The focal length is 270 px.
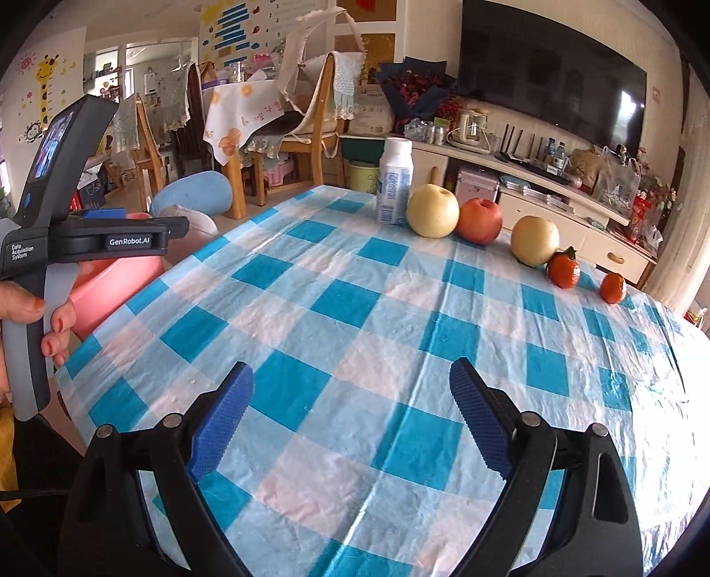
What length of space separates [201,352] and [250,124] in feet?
4.376

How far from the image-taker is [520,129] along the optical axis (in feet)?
3.746

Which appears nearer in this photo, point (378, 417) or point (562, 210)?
point (378, 417)

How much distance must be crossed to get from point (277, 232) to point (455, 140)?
122.7 cm

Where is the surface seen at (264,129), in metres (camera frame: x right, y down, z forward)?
(-0.482, -0.895, 1.278)

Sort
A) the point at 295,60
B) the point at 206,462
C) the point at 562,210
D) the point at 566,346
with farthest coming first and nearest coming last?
the point at 562,210 → the point at 295,60 → the point at 566,346 → the point at 206,462

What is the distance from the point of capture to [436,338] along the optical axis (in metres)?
0.241

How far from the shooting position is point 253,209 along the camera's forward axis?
1516mm

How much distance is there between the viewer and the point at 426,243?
1.235 ft

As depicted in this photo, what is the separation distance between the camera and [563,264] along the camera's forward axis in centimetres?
30.3

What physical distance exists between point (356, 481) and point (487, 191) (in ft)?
4.474

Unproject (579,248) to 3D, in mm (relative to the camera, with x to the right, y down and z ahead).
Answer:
(1235, -222, 1069)

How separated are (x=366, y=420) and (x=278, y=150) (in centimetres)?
143.3

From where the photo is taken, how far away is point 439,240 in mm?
388

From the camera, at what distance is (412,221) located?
382 millimetres

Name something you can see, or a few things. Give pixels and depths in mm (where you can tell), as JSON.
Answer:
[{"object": "blue-and-white checked table", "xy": [355, 310], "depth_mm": 265}, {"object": "white plastic bottle", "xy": [395, 185], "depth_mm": 374}, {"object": "red apple", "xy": [479, 221], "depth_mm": 358}, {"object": "pink bin", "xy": [116, 283]}]

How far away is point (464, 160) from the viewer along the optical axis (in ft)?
4.054

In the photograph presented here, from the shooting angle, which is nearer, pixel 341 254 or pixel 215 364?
pixel 215 364
